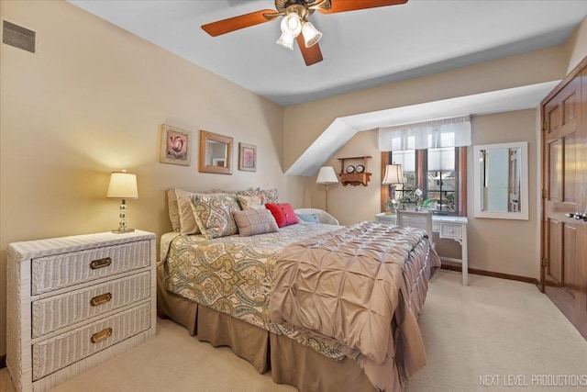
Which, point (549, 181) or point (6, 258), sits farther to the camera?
point (549, 181)

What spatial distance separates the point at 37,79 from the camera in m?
1.78

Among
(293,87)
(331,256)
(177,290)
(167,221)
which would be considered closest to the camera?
(331,256)

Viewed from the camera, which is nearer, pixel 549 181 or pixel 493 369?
pixel 493 369

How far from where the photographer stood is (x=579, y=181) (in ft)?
6.77

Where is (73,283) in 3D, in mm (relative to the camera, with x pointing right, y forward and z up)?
(-1424, 1588, -565)

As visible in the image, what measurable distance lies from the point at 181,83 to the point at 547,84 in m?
3.77

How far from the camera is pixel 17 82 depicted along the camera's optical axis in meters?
1.70

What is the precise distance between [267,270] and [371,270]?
67 cm

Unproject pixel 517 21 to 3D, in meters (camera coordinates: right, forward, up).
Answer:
(1.84, 2.01, 1.43)

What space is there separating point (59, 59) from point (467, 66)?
3.83m

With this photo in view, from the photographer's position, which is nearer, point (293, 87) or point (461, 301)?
point (461, 301)

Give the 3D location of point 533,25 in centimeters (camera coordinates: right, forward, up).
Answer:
(201, 206, 143)

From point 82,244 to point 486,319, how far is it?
3.38m

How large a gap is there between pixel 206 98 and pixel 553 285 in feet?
14.3

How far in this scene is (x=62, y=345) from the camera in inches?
60.7

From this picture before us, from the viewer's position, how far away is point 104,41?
6.89ft

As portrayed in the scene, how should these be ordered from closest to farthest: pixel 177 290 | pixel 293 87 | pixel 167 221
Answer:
pixel 177 290, pixel 167 221, pixel 293 87

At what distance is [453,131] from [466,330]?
105 inches

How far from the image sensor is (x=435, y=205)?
384 centimetres

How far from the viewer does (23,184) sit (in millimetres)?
1725

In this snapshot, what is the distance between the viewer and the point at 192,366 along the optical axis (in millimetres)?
1675

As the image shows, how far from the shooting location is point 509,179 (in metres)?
3.34
